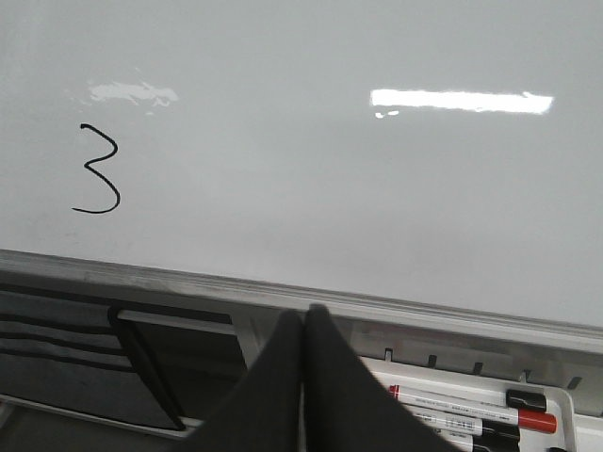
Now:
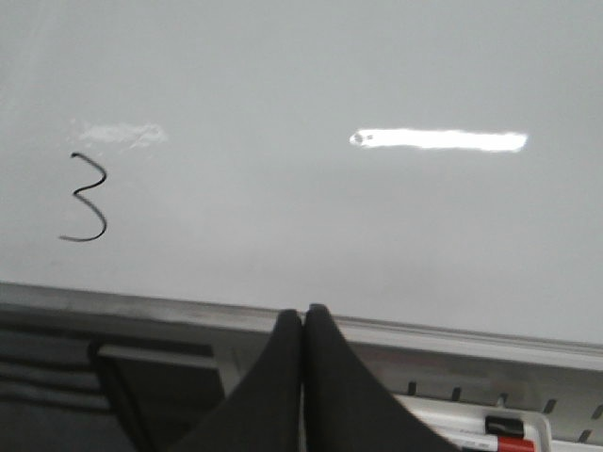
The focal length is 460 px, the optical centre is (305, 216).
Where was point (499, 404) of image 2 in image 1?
[522, 379]
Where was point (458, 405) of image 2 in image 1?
[479, 378]
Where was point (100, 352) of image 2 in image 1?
[119, 316]
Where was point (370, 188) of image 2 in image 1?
[395, 163]
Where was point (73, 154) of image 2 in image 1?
[82, 125]
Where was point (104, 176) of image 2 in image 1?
[115, 148]
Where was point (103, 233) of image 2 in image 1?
[117, 205]
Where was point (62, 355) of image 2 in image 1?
[84, 318]
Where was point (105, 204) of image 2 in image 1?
[117, 176]
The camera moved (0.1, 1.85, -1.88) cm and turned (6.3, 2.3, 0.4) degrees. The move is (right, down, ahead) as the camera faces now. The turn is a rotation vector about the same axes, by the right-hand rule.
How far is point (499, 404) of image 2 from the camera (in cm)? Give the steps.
Match in image 1: (522, 379)
Lens distortion: small
Corrected for the turn = (522, 379) rotated by (-6.3, -2.3, -0.4) degrees = (511, 433)
Shift in y = 433 - 404 = 29 px
Pixels from centre = 433 - 216 = 217 px
Depth = (focal length * move down - pixels from centre * move ahead) / shift = (460 * 1.85 - 217 * (-1.88)) / 29 = (851 - (-407.96)) / 29 = 1258.96 / 29 = 43.4 cm
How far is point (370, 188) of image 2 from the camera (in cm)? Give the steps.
Match in image 1: (395, 163)
Lens distortion: small
Corrected for the turn = (395, 163) rotated by (-6.3, -2.3, -0.4) degrees = (375, 213)
Shift in y = 213 - 188 = 25 px
Pixels from centre = 213 - 216 = -3 px
Depth = (focal length * move down - pixels from centre * move ahead) / shift = (460 * 1.85 - (-3) * (-1.88)) / 25 = (851 - 5.64) / 25 = 845.36 / 25 = 33.8 cm
